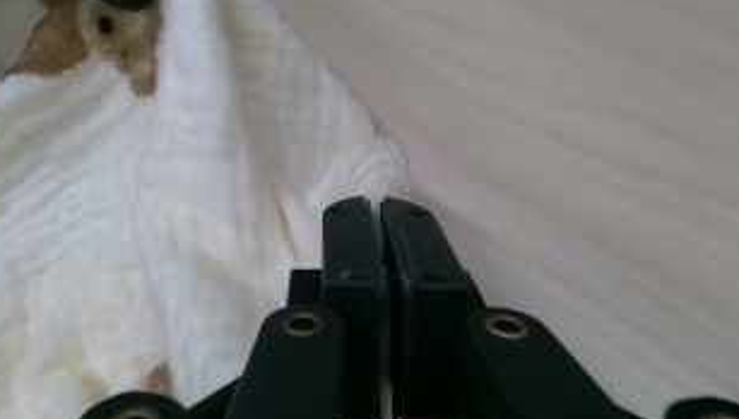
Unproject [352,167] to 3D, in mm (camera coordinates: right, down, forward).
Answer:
(-5, -12, 151)

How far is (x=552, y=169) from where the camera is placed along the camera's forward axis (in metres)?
0.18

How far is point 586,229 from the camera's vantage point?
0.17 meters

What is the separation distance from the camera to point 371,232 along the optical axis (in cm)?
9.3

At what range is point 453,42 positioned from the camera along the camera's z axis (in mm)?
222

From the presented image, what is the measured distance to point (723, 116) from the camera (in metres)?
0.20

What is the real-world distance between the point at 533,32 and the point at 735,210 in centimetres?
10.0

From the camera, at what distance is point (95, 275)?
0.16m

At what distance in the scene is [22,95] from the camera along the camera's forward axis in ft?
0.56

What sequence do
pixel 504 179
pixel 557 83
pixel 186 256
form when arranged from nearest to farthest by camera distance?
pixel 186 256 < pixel 504 179 < pixel 557 83

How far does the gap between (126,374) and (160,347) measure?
11mm

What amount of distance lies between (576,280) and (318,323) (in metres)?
0.12

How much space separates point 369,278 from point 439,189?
10.9 cm

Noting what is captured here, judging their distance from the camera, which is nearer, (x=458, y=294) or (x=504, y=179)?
(x=458, y=294)

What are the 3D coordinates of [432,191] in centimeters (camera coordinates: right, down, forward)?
(2.1, -0.6, 18.1)

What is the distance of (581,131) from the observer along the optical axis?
0.635 ft

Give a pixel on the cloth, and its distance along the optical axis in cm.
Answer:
[54, 239], 16.5 cm

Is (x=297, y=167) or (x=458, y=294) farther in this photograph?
(x=297, y=167)
